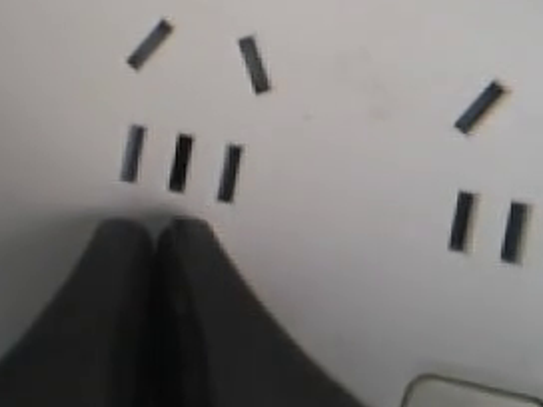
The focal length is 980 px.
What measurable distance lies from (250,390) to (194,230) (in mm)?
37

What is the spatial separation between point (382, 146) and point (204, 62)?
25 millimetres

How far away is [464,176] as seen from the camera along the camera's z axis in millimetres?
132

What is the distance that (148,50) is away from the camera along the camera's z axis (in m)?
0.128

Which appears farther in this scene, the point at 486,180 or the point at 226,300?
the point at 486,180

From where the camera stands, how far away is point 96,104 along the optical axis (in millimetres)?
128

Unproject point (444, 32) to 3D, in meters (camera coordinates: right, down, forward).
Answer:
(0.022, -0.022, 0.129)

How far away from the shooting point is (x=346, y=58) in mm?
129

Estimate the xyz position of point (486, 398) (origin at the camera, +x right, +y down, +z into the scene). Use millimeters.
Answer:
(27, 24, 136)

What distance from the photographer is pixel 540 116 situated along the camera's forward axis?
5.16 inches

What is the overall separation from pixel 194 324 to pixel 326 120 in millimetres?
46

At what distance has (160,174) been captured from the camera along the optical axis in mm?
130

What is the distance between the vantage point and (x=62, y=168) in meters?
0.129

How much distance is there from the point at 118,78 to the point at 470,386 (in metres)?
0.060

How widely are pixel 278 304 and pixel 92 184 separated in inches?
1.14

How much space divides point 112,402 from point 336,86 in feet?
0.209

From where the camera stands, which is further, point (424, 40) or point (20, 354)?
point (424, 40)

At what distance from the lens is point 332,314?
13.3 cm

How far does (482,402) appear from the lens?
0.136 meters

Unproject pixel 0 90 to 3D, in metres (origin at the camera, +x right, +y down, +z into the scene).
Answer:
(-0.036, -0.015, 0.127)
